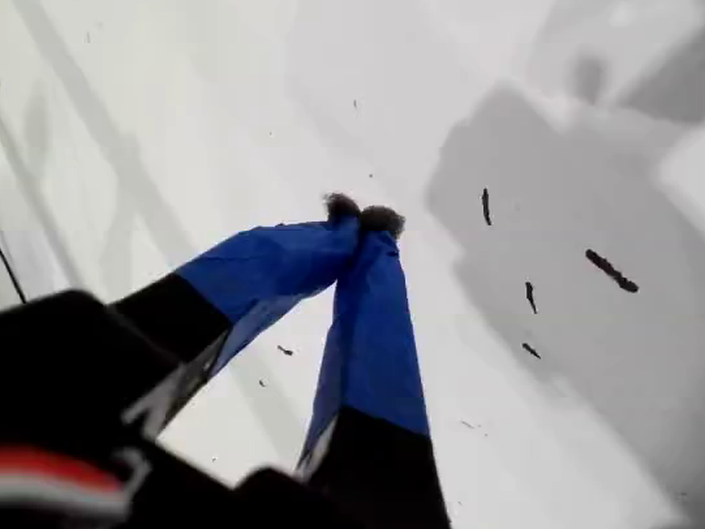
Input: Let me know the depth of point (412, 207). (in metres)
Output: 0.212 m
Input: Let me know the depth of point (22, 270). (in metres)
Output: 0.568 m
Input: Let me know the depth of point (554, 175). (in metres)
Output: 0.176 m
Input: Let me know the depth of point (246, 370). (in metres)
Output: 0.309 m
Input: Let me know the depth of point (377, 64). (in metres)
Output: 0.211 m
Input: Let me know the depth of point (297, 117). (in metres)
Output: 0.240 m
